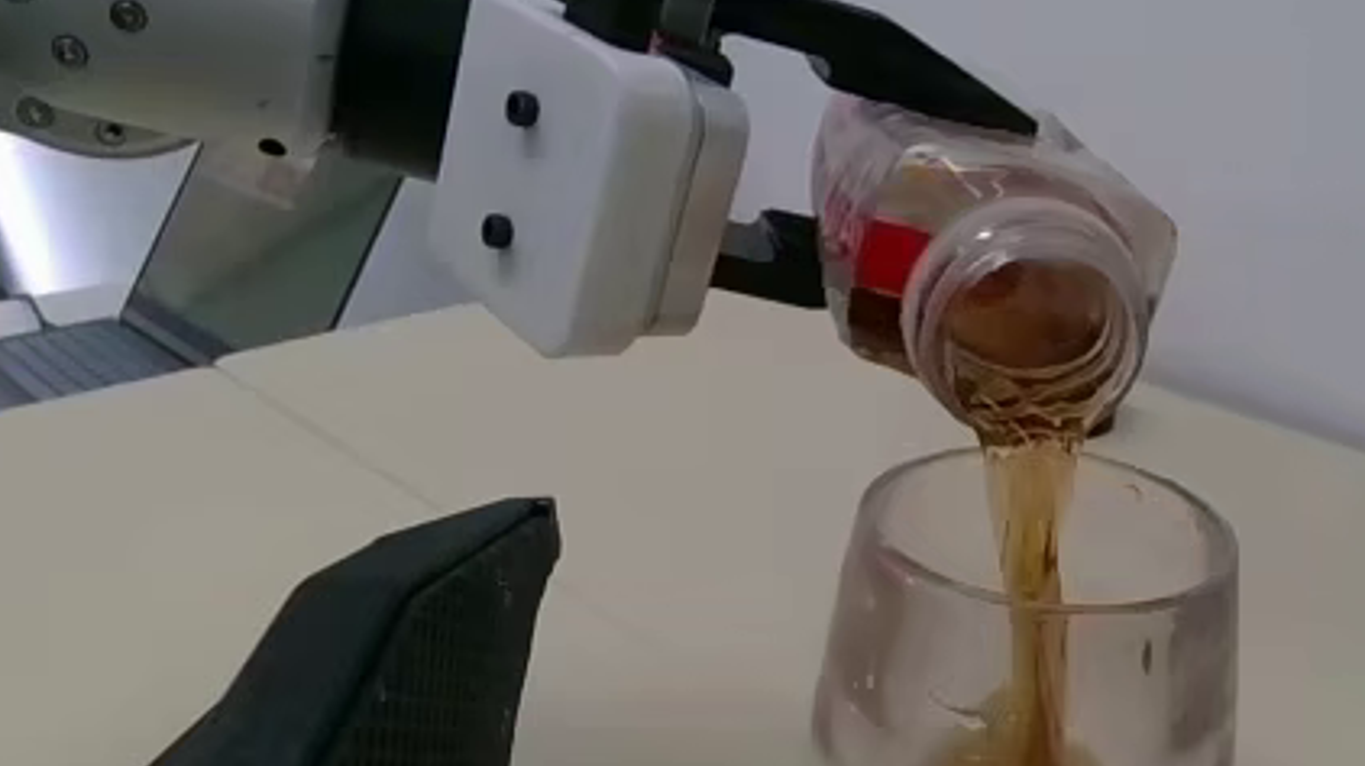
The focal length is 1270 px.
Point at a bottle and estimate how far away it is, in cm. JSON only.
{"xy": [994, 269], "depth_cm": 19.0}
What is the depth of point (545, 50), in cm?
18.0
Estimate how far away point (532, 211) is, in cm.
18.5
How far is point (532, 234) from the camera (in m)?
0.186
